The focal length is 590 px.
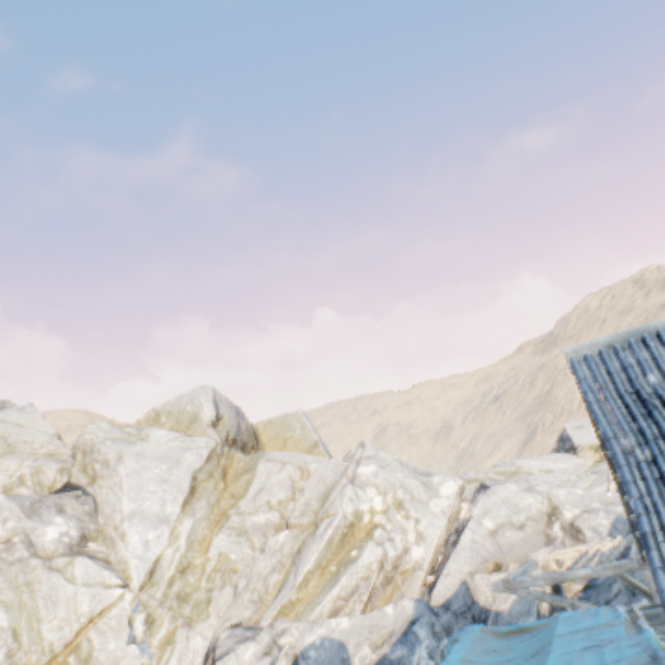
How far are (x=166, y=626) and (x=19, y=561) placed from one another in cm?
627

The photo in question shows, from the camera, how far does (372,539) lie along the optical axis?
21415 mm

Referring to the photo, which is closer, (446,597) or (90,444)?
(446,597)

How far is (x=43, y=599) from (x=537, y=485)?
1840 centimetres

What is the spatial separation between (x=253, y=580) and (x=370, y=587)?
5.18 meters

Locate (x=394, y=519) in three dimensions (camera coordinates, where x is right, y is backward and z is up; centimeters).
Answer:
(227, -2191, -649)

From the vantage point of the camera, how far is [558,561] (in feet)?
63.9

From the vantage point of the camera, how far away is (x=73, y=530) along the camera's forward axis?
993 inches

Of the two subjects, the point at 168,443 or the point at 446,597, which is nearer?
the point at 446,597

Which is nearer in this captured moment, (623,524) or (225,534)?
(623,524)

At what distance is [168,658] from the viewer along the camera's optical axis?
2179 cm

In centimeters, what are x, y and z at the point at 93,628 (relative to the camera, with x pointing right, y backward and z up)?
(-832, -2249, -1024)

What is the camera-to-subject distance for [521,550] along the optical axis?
20348 millimetres

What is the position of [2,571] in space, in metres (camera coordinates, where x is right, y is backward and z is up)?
(-12.20, -23.71, -8.70)

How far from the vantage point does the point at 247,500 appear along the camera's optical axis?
2685 cm

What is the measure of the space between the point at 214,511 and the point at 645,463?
22878 mm

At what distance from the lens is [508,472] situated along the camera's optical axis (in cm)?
3066

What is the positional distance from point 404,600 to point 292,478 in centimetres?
1034

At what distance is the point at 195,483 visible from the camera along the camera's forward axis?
27.4 m

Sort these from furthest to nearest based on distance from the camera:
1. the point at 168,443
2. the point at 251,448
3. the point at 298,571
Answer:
the point at 251,448 > the point at 168,443 > the point at 298,571

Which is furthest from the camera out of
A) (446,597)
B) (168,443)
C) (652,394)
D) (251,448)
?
(251,448)

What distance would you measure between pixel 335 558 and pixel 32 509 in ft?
42.5

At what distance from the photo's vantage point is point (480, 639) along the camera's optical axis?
8813mm
